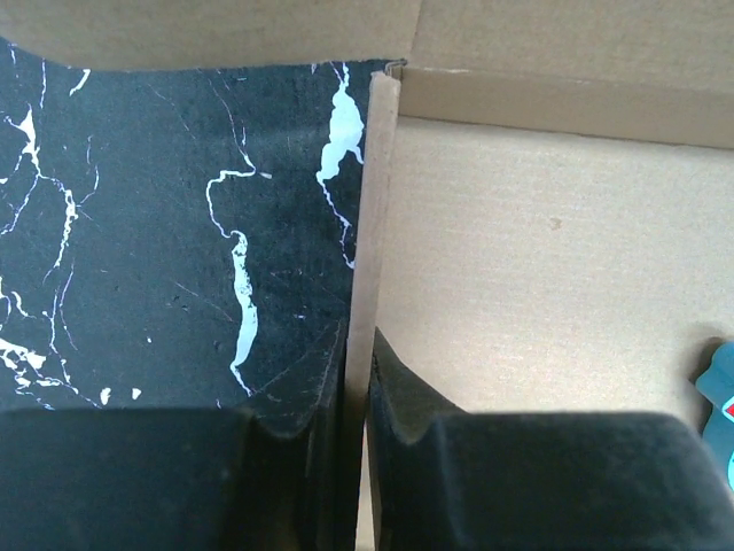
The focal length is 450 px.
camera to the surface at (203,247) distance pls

The picture puts the surface at (203,247) at a depth of 0.152 meters.

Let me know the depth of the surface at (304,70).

The depth at the surface at (304,70) is 0.138 meters.

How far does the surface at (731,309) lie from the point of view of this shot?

As far as I can tell, the surface at (731,309) is 0.151 meters from the camera.

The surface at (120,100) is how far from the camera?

The surface at (120,100) sits 0.141 meters from the camera.

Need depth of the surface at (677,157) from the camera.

Looking through the camera, the surface at (677,157) is about 0.139 meters away.

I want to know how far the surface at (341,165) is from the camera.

Measured from the camera, the surface at (341,165) is 0.145 meters away.

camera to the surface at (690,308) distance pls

The distance between the lens and the surface at (690,308) is 0.151 meters.

